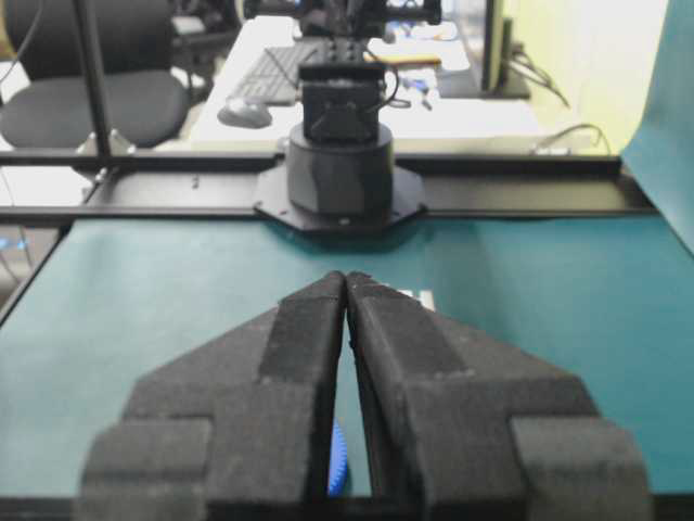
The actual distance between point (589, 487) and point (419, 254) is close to 59.4 centimetres.
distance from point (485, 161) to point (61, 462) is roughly 55.6 centimetres
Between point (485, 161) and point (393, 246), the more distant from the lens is point (485, 161).
